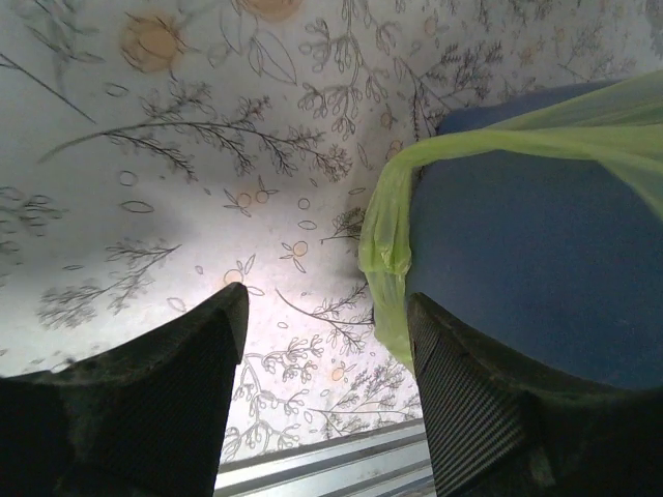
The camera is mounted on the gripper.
Query: What's the range from the camera to point [70, 175]? Tell me briefly.
Result: Maybe 13.8 cm.
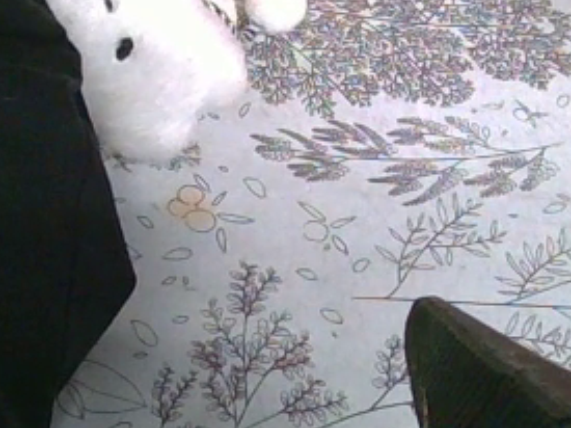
Query: What's the range from the camera to point [158, 279]? Tell me briefly.
Result: Maybe 26.0 cm.
